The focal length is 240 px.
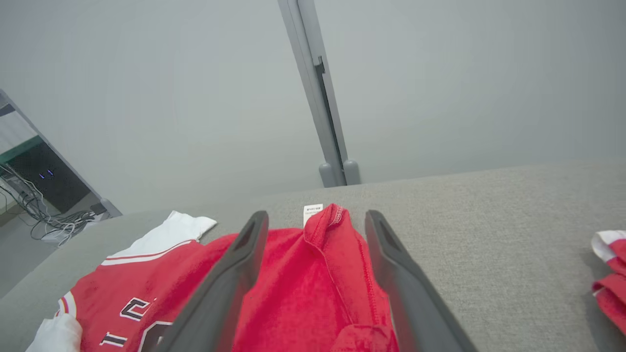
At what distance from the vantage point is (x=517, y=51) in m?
0.43

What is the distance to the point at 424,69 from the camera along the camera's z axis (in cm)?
48.2

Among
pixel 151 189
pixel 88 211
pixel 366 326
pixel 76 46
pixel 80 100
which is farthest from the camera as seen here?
pixel 88 211

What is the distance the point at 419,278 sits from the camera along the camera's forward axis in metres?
0.08

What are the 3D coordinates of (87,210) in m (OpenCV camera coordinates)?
(-1.275, 0.086, 1.335)

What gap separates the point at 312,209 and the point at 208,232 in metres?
0.16

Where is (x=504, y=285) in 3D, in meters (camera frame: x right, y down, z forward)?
(0.150, 0.070, 0.185)

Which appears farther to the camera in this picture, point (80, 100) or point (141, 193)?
point (141, 193)

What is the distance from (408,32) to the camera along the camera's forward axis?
0.45 m

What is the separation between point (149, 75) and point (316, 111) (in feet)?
1.45

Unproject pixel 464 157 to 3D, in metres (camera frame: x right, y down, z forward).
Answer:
(0.362, -0.091, 0.570)

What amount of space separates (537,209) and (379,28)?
417 millimetres

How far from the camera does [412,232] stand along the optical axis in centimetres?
25.1

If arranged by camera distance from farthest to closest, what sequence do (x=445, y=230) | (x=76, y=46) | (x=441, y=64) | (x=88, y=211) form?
(x=88, y=211), (x=76, y=46), (x=441, y=64), (x=445, y=230)

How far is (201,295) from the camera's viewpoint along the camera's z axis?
0.07 meters

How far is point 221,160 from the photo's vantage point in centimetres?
73.5

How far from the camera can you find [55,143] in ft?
2.71

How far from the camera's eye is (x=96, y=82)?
65.2 cm

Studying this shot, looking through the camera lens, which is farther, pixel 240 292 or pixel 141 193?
pixel 141 193

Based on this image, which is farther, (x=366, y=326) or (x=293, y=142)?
(x=293, y=142)

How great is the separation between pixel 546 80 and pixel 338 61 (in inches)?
15.91

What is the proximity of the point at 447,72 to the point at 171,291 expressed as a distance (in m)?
0.58

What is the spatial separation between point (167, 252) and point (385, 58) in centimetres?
52.2
